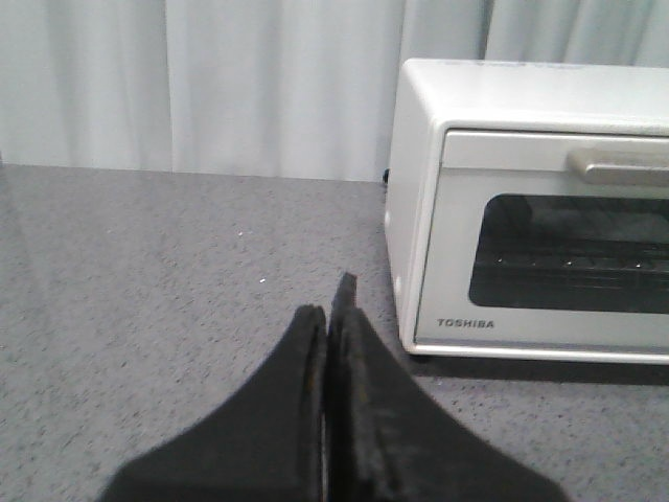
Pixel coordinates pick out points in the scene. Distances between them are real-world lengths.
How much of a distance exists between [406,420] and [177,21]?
686mm

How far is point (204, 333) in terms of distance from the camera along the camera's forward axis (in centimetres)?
43.4

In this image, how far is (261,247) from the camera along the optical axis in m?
0.57

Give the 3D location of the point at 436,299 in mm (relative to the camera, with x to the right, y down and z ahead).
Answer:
(72, 51, 366)

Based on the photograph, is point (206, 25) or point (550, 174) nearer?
point (550, 174)

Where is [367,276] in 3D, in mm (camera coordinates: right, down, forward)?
(33, 50, 522)

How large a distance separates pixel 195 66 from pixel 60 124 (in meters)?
0.22

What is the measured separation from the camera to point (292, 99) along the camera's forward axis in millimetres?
703

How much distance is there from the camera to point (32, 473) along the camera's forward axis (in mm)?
312

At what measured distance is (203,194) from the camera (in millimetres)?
688

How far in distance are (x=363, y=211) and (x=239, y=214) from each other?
15.6cm

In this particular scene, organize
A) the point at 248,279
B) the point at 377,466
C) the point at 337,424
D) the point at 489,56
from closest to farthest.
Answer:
the point at 377,466 → the point at 337,424 → the point at 248,279 → the point at 489,56

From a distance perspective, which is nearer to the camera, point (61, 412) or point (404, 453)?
point (404, 453)

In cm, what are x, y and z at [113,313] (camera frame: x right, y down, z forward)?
(-19.5, 7.5, 45.4)

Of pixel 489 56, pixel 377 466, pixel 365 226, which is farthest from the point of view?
pixel 489 56

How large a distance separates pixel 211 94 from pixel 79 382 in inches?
17.18

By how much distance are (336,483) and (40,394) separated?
0.36m

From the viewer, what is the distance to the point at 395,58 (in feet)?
2.21

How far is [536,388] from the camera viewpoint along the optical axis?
38.9cm

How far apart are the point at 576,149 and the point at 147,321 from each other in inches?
14.11

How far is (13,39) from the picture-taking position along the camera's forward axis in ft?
2.20

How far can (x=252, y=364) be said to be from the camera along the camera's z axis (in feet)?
1.32
